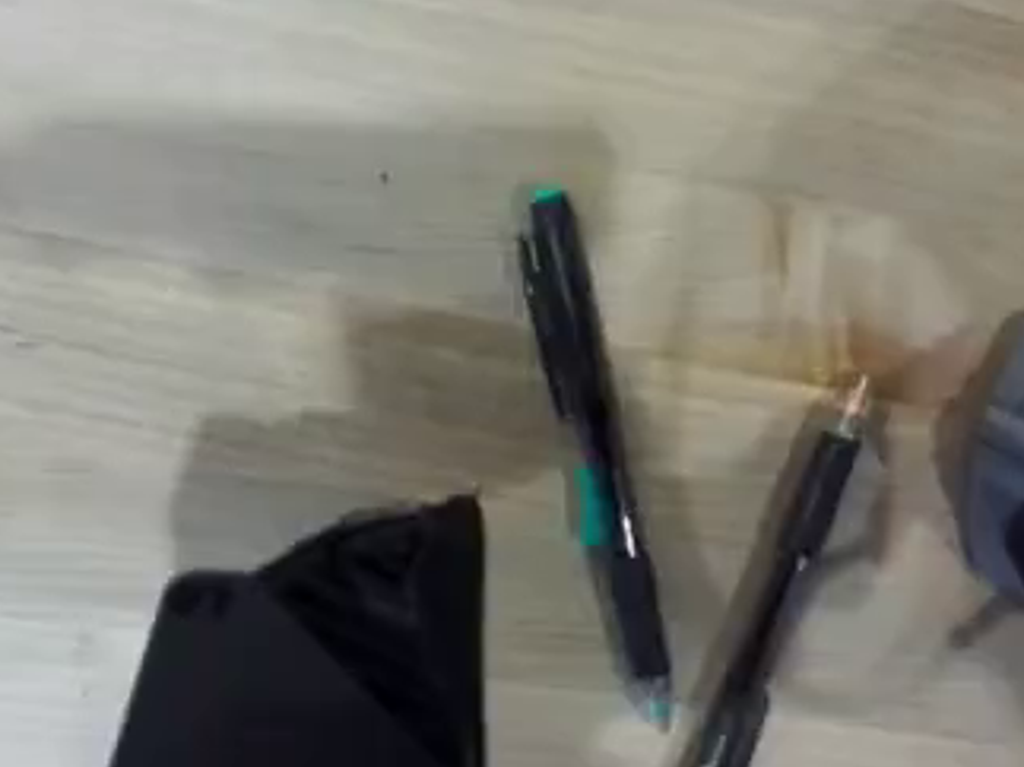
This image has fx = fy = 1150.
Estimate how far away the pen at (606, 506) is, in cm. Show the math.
Real span: about 14.5 cm
Edge pixels: (536, 190), (655, 725)
Span in pixels = sqrt((655 - 536)^2 + (725 - 190)^2) = 548 px
Depth = focal length * real span / span in pixels = 1150 * 14.5 / 548 = 30.4 cm
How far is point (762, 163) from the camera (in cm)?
29.9
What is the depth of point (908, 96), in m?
0.304
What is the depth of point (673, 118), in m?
0.293
